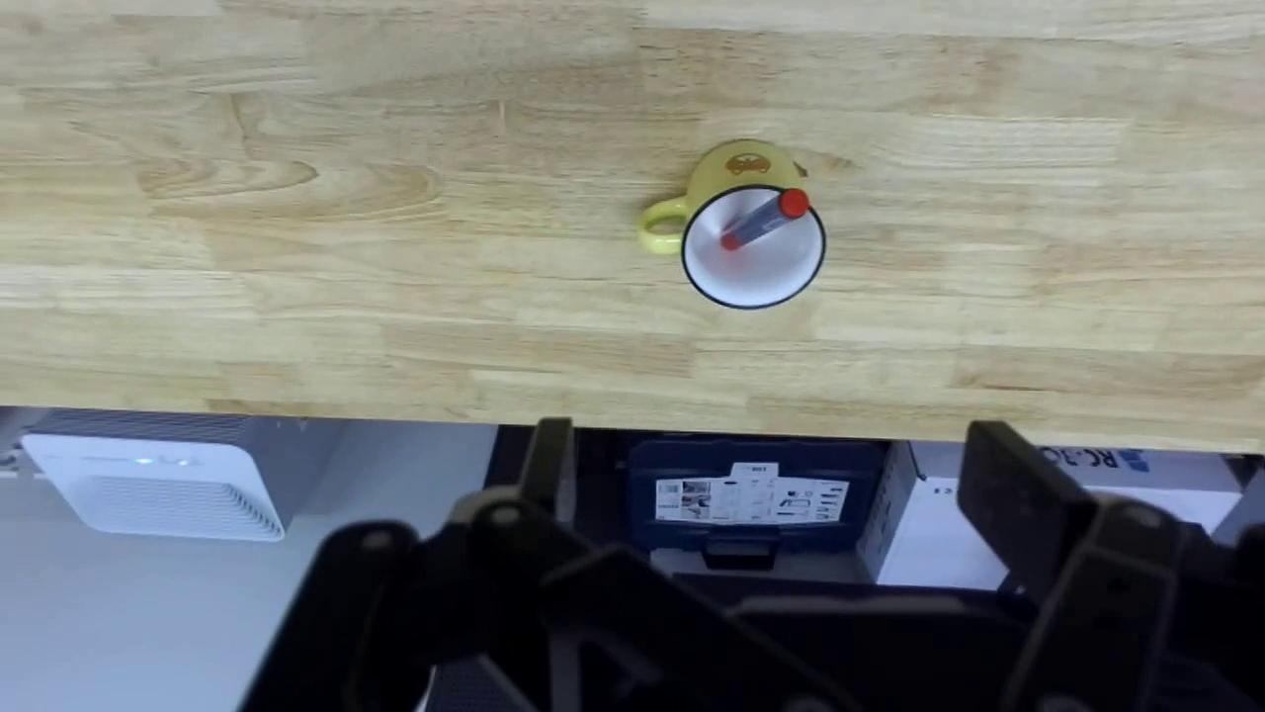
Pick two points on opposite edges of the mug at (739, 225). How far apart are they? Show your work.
Real size ~ 11.5 cm
Edges: (691, 174), (800, 291)
Size in the image = sqrt((800 - 691)**2 + (291 - 174)**2) = 160 px
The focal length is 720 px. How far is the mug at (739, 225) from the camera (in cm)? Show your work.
Distance from the camera = focal length * real size / size in the image = 720 * 11.5 / 160 = 51.8 cm
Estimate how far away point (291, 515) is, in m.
1.264
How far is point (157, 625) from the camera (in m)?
1.220
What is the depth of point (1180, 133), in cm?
50.8
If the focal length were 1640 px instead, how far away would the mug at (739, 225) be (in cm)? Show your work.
Distance from the camera = focal length * real size / size in the image = 1640 * 11.5 / 160 = 117.9 cm
